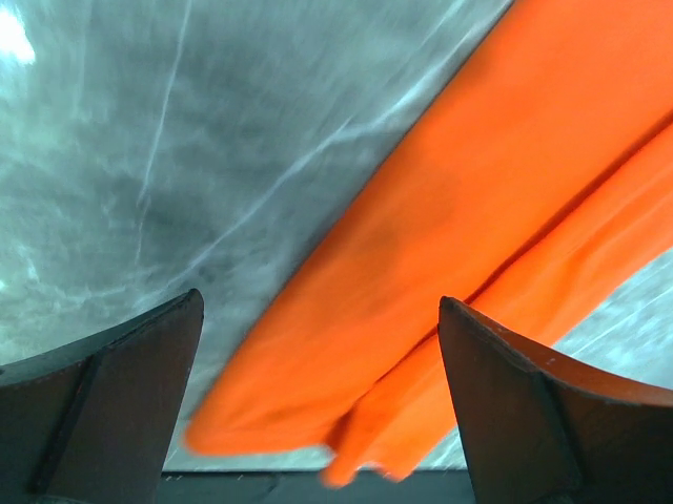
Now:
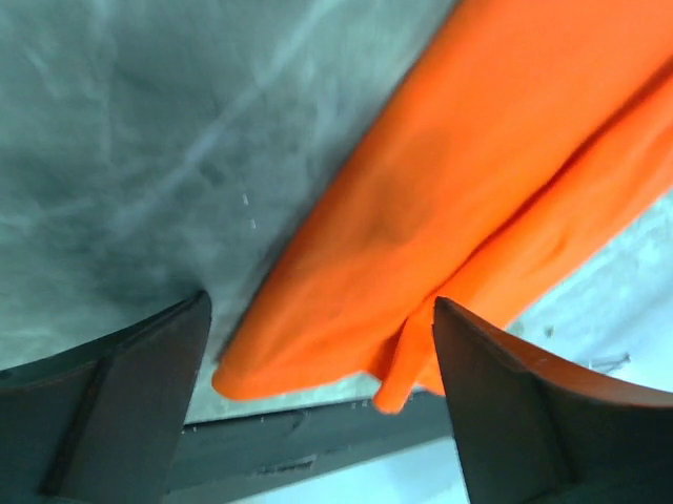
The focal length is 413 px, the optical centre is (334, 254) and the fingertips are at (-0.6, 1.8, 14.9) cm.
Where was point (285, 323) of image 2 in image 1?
[249, 390]
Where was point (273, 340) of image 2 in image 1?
[238, 404]
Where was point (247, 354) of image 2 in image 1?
[216, 413]
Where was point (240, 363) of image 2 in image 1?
[210, 421]
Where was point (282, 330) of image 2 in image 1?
[246, 395]
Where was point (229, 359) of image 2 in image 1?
[201, 417]
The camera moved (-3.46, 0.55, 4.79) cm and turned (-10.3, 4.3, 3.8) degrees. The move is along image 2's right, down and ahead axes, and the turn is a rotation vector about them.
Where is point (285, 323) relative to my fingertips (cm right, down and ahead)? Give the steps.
Match in image 1: (249, 390)
Lens distortion: small
With the camera's turn undone = (249, 390) rotated by (10.3, -4.3, -3.8) degrees = (227, 319)
Disparity in x = 227 − 285 = -58 px
Pixels from centre = 227 − 334 = -107 px
Depth = (focal length × move right − pixels from centre × move ahead) / disparity = (413 × (-3.46) − (-107) × 4.79) / (-58) = (-1428.98 − (-512.53)) / (-58) = -916.45 / (-58) = 15.8 cm
Right of the camera = (x − centre x) × depth / focal length = (285 − 334) × 15.8 / 413 = -1.9 cm
Down from the camera = (y − centre y) × depth / focal length = (323 − 254) × 15.8 / 413 = 2.6 cm
Offset = (right, down, depth) − fingertips = (-1.9, 2.6, 15.8) − (-0.6, 1.8, 14.9) = (-1.3, 0.8, 0.9) cm
If I closed now, would that point be between the fingertips? maybe
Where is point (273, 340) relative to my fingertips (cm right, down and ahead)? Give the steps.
Match in image 1: (238, 404)
Lens distortion: small
With the camera's turn undone = (238, 404) rotated by (10.3, -4.3, -3.8) degrees = (218, 333)
Disparity in x = 218 − 273 = -55 px
Pixels from centre = 218 − 334 = -116 px
Depth = (focal length × move right − pixels from centre × move ahead) / disparity = (413 × (-3.46) − (-116) × 4.79) / (-55) = (-1428.98 − (-555.64)) / (-55) = -873.34 / (-55) = 15.9 cm
Right of the camera = (x − centre x) × depth / focal length = (273 − 334) × 15.9 / 413 = -2.3 cm
Down from the camera = (y − centre y) × depth / focal length = (340 − 254) × 15.9 / 413 = 3.3 cm
Offset = (right, down, depth) − fingertips = (-2.3, 3.3, 15.9) − (-0.6, 1.8, 14.9) = (-1.7, 1.5, 1.0) cm
If I closed now, would that point be between the fingertips? maybe
